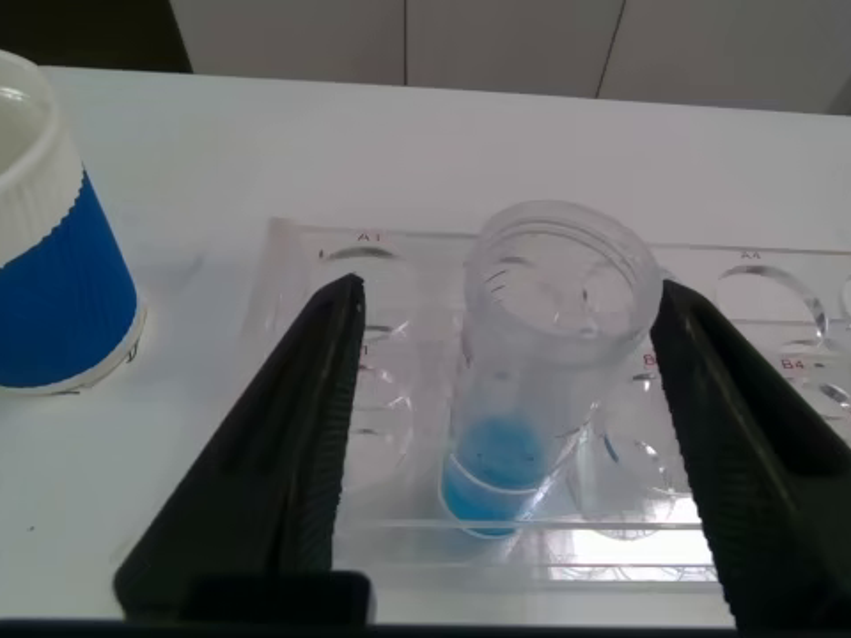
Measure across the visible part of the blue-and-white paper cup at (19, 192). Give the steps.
Actual size ≈ 10.5 cm
Opposite edges: (19, 57), (19, 389)
Apparent size = 389 − 57 = 332 px
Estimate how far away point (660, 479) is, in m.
0.19
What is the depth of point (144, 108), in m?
0.29
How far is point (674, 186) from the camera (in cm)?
28.2
